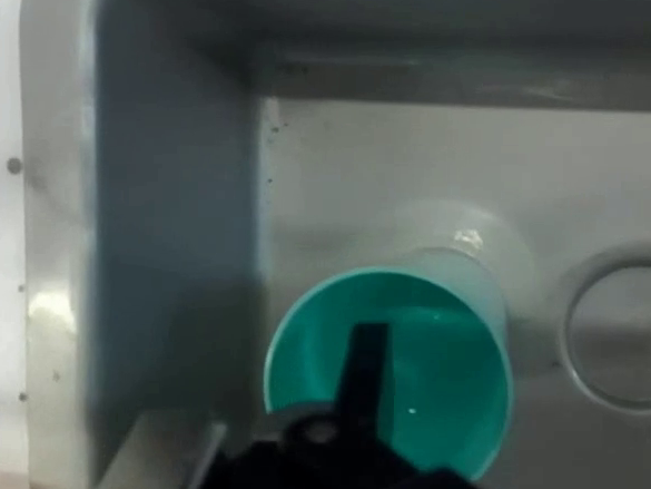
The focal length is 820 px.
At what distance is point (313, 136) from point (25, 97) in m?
0.075

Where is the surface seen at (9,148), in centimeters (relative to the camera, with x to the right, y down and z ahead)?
(-6.0, -1.9, 17.2)

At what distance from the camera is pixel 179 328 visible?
198 millimetres

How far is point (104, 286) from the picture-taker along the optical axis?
17.2cm

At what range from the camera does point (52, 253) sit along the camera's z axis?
0.169 m

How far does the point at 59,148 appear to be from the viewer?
0.547 ft

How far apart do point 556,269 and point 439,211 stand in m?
0.034

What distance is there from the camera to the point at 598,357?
0.671 ft

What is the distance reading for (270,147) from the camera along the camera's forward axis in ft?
0.731

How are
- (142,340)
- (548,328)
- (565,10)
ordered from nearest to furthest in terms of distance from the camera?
(565,10) < (142,340) < (548,328)

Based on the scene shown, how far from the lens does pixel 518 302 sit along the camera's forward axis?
209mm

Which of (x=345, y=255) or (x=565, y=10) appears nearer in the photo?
(x=565, y=10)

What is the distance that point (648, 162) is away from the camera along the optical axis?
0.650 ft

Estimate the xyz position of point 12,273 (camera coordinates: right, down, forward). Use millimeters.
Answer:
(-61, 6, 175)

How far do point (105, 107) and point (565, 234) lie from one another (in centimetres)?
11.3

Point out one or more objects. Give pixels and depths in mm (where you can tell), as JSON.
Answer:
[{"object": "grey sink", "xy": [56, 107], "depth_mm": 166}, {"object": "teal cup", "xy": [454, 362]}]

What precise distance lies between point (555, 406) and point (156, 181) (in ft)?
0.372
